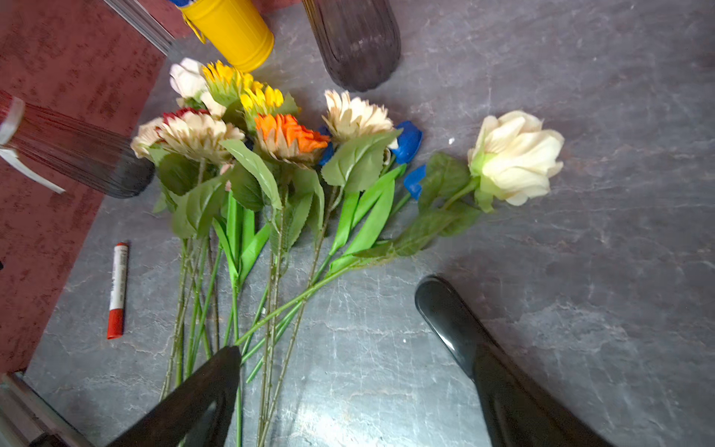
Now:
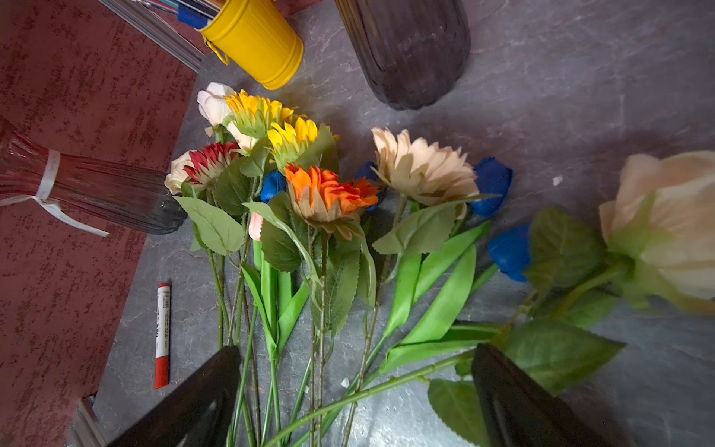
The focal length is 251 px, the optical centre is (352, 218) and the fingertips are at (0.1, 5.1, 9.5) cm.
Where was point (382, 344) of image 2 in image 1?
[328, 261]
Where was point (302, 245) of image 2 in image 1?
[266, 176]
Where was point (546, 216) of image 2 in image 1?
[438, 156]
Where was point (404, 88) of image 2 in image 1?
[354, 76]
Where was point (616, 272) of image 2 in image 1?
[472, 185]
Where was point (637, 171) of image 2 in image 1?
[486, 125]
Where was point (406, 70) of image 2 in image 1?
[355, 63]
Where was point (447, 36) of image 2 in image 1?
[385, 41]
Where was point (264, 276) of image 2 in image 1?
[230, 219]
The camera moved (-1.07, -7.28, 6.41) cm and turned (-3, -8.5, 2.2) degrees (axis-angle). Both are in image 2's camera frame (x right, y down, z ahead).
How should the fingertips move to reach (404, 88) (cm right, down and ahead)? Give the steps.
Same point in image 1: (354, 76)
Lens distortion: small, but non-square pixels can throw off triangulation
Estimated depth ≈ 23.7 cm
Right of the camera ≈ 4.9 cm
Down from the camera ≈ -11.4 cm
Offset = (right, down, depth) - fingertips = (4.9, -11.4, 23.7) - (0.1, 5.1, 9.5) = (4.8, -16.5, 14.2) cm
Would the fingertips close on that exact spot? no
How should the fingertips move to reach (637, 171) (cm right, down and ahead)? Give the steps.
Same point in image 1: (486, 125)
Lens distortion: small
Corrected for the turn = (486, 125) rotated by (3, 8.5, -2.2) degrees = (538, 93)
Parallax in x = 538 - 637 = -99 px
Pixels from centre = 538 - 352 = 186 px
Depth = (focal length · move right - pixels from centre · move ahead) / parallax = (251 · (-1.07) - 186 · 6.41) / (-99) = (-268.57 - 1192.26) / (-99) = -1460.83 / (-99) = 14.8 cm
Right of the camera ≈ 16.9 cm
Down from the camera ≈ -2.6 cm
Offset = (right, down, depth) - fingertips = (16.9, -2.6, 14.8) - (0.1, 5.1, 9.5) = (16.8, -7.7, 5.3) cm
Would the fingertips close on that exact spot? no
